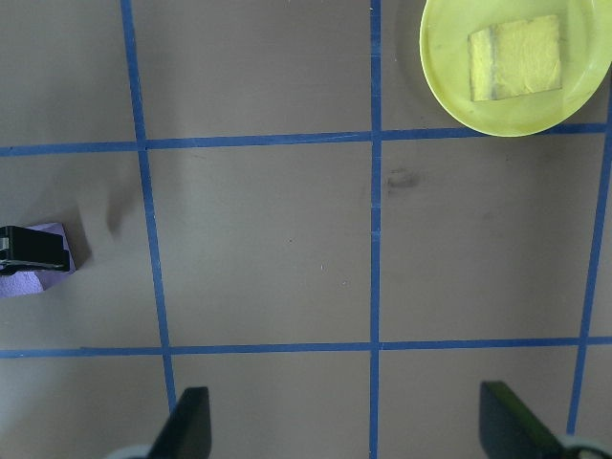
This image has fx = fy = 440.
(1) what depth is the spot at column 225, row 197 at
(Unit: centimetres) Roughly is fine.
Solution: approx. 47 cm
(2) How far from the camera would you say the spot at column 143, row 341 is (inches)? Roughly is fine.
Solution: approx. 20 in
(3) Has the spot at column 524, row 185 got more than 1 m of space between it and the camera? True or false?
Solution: false
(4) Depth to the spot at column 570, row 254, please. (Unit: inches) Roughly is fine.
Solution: approx. 19 in
